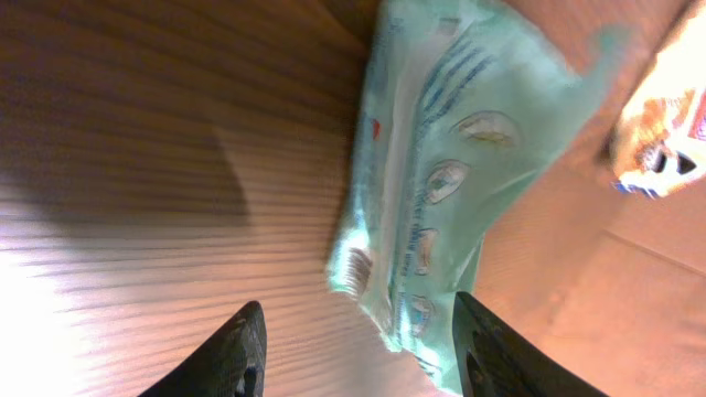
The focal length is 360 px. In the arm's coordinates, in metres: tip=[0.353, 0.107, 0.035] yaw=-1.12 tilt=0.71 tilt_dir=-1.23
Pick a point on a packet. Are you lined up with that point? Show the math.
Packet: at (658, 148)
Where the gripper would land if lowered vertically: (264, 247)
Offset right in the picture ≈ 0.337 m
Offset up in the picture ≈ -0.030 m (measured parallel to the ground, though from here the point appears above the landing spot)
Picture right, in the arm's axes = (cos(yaw), sin(yaw)) = (cos(-1.12), sin(-1.12)) = (0.436, -0.900)
Picture up, in the arm's axes = (-sin(yaw), cos(yaw)) = (0.900, 0.436)
Move = offset right · picture right + offset up · picture up = 0.337 · (0.436, -0.900) + (-0.030) · (0.900, 0.436) = (0.120, -0.316) m
Target = tip + move = (0.353, 0.107) + (0.120, -0.316) = (0.473, -0.209) m
Length of the move = √(0.120² + (-0.316)²) = 0.338 m
Lined up (within 0.02 m)? 0.338 ≥ 0.02, so no
